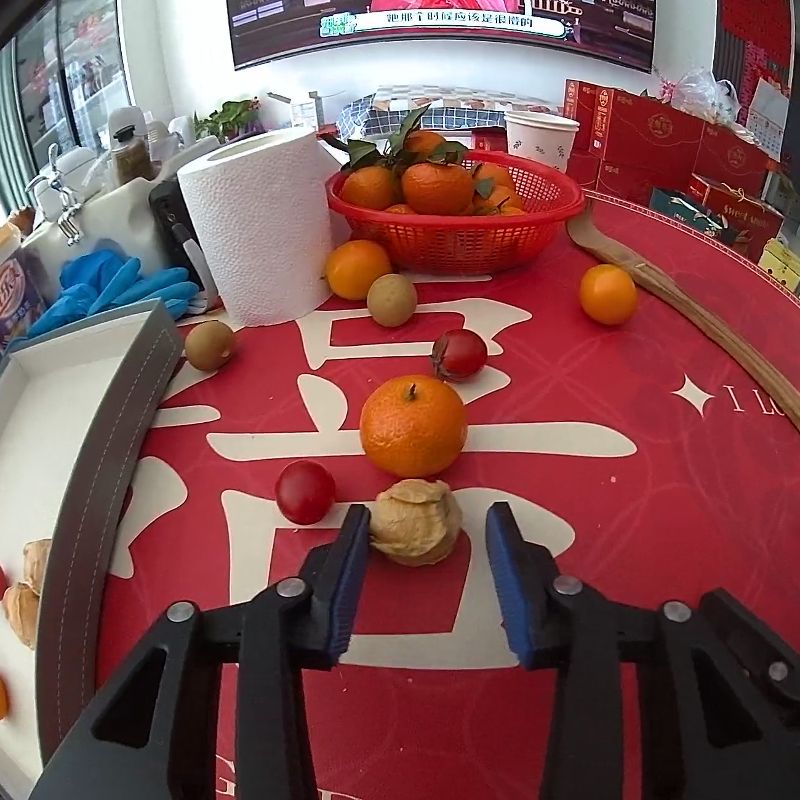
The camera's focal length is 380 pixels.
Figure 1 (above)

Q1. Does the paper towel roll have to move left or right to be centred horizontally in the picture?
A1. right

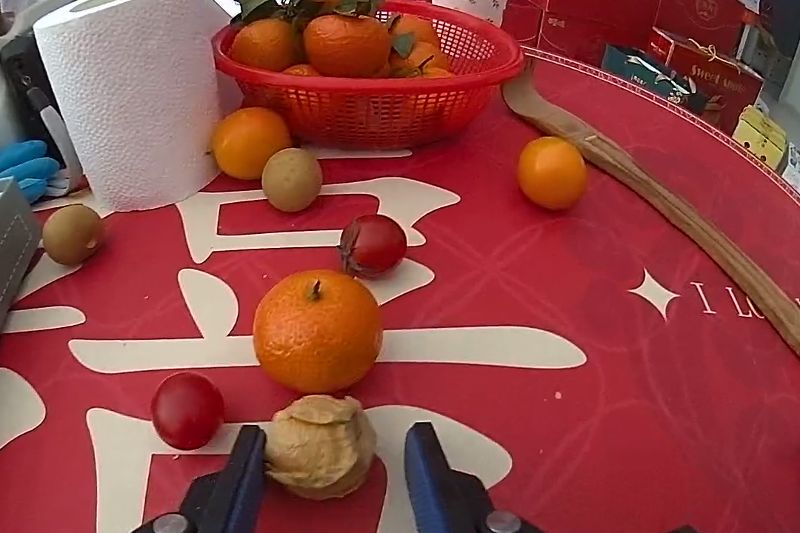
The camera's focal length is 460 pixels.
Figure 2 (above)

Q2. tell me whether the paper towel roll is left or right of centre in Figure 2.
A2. left

